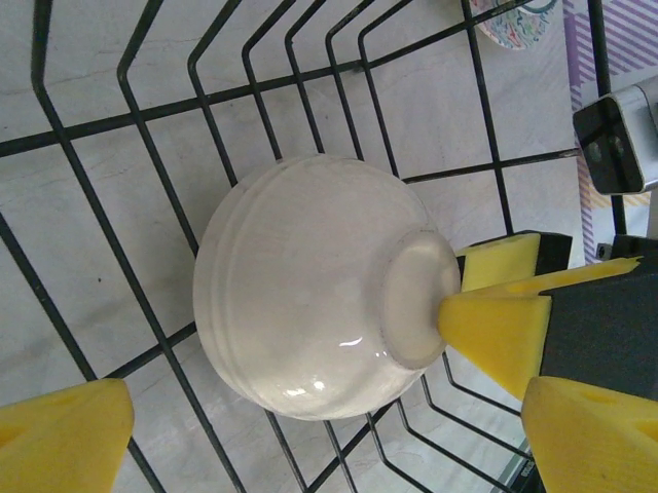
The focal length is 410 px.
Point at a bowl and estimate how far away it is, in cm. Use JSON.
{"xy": [325, 271], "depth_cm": 12.1}
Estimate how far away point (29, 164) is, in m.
0.139
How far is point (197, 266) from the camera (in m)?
0.144
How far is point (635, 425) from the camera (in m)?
0.069
